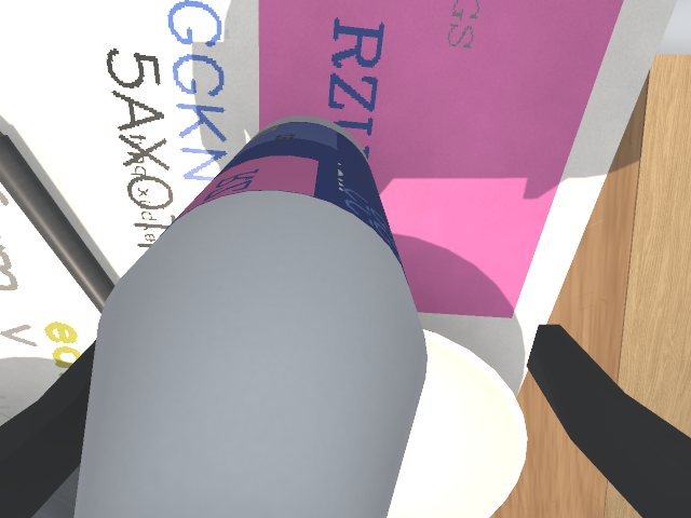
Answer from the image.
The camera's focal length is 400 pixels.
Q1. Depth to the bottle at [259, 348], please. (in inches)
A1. 1.5 in

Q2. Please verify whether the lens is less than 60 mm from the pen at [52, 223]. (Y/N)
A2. N

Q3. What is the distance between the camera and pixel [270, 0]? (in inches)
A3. 4.7 in

